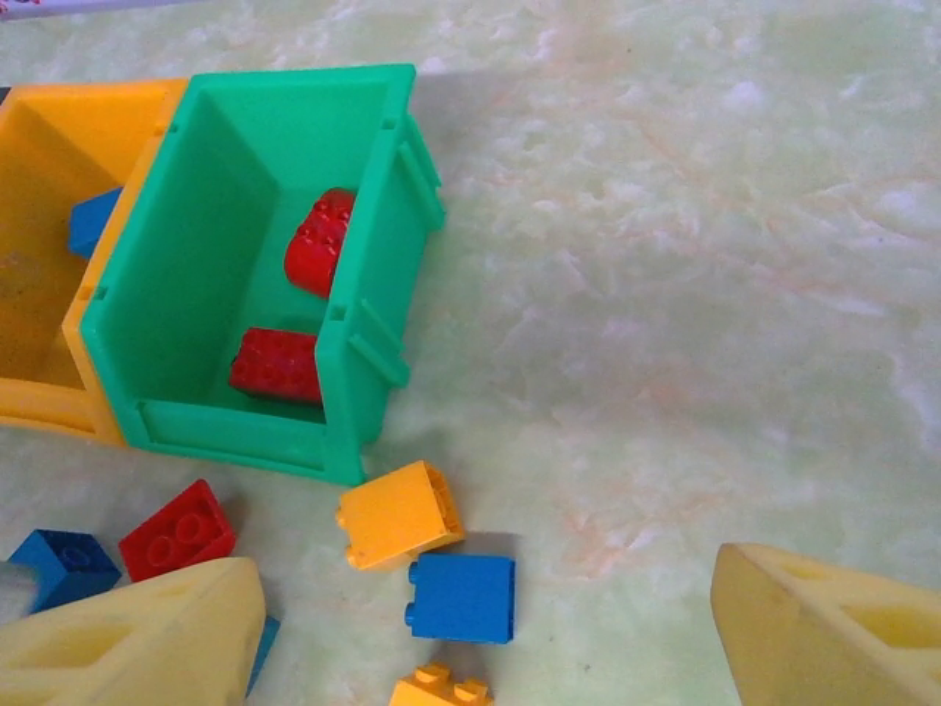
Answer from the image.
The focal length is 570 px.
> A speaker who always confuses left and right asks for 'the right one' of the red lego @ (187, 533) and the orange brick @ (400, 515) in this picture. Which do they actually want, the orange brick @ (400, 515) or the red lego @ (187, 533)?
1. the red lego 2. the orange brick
1
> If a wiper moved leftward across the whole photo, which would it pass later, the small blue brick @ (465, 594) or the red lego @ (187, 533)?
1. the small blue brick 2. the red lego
2
